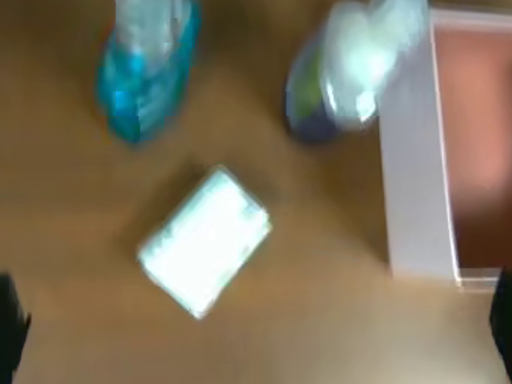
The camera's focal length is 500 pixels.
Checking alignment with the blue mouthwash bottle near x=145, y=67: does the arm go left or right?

Left

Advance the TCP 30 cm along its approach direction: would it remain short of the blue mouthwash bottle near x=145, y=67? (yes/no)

No

